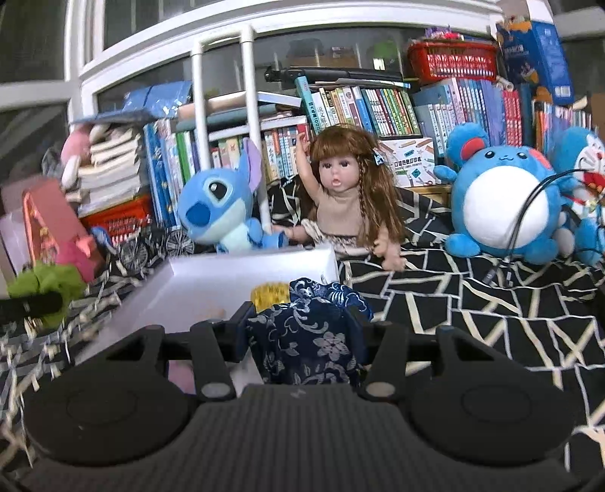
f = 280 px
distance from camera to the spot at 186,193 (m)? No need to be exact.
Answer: about 0.45 m
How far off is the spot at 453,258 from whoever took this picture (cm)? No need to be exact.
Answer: about 41 cm
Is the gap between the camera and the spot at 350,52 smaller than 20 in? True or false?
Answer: false
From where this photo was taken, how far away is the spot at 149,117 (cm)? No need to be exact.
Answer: about 49 cm
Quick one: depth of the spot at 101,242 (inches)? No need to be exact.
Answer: about 22 in
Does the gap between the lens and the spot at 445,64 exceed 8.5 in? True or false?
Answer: true
